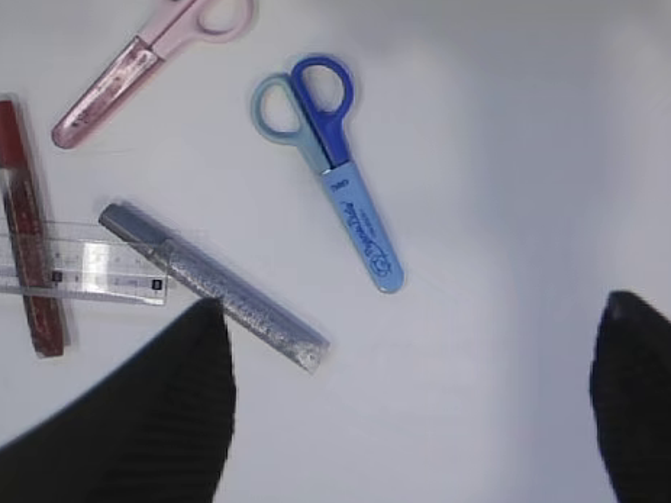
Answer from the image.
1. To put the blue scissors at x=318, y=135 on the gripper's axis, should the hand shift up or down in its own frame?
down
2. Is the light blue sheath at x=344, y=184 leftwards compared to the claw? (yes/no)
yes
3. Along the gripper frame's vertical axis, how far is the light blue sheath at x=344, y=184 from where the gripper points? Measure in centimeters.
8.0 centimeters down
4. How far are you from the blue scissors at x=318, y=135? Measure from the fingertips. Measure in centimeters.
around 23.8 centimeters
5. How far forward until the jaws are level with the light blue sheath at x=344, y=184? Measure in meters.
around 0.216 meters
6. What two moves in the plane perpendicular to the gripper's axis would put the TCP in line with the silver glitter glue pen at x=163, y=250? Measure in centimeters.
11.8 centimeters to the left and 11.1 centimeters down
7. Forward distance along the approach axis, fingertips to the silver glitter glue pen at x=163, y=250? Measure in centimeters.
around 20.7 centimeters
